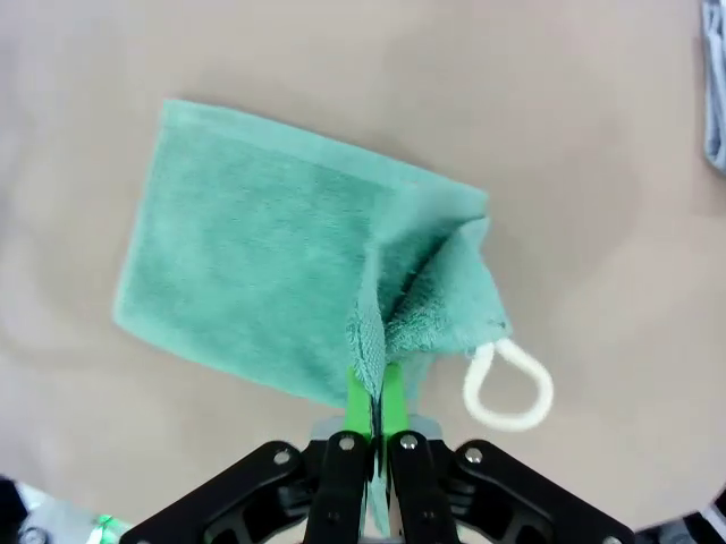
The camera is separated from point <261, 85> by 0.23 m.
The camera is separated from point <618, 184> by 0.26 m.
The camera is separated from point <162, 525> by 0.07 m.
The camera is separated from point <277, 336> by 0.28 m.
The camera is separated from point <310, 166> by 0.25 m.
